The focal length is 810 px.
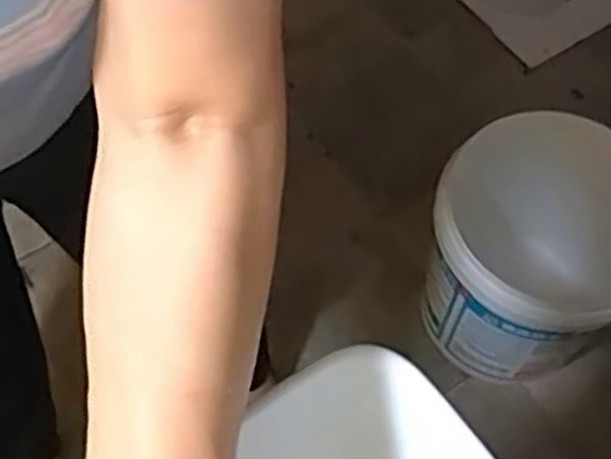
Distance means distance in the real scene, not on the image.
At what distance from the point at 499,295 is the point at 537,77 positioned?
76.7cm

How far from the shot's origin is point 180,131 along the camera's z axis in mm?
330

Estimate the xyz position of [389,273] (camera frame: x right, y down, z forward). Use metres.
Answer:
(0.150, 0.079, 1.443)

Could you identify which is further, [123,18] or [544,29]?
[544,29]

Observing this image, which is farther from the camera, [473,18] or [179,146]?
[473,18]

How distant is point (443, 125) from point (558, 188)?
307 mm

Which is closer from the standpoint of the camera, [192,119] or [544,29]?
[192,119]

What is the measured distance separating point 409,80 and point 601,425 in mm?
718

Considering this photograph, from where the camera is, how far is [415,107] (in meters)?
1.533

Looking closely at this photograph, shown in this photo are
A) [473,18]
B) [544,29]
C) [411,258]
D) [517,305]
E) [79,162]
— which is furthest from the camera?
[544,29]

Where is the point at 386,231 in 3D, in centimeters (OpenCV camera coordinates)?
(14.7, 0.3, 147.0)

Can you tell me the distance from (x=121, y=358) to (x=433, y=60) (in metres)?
1.372

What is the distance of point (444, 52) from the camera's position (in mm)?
1634

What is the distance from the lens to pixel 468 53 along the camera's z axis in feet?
5.419

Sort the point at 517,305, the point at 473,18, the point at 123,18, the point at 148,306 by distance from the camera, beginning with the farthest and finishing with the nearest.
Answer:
the point at 473,18, the point at 517,305, the point at 148,306, the point at 123,18

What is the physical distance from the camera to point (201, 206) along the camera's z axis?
0.327m

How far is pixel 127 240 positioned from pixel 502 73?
1447 mm

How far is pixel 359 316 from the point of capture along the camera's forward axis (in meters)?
1.429

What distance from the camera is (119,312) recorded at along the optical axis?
33.1 cm

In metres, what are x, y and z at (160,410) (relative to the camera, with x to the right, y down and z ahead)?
(-0.057, 0.071, 0.321)

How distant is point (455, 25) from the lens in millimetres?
1693

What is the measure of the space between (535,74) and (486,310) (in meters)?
0.728

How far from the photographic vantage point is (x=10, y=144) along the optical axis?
1.599 ft
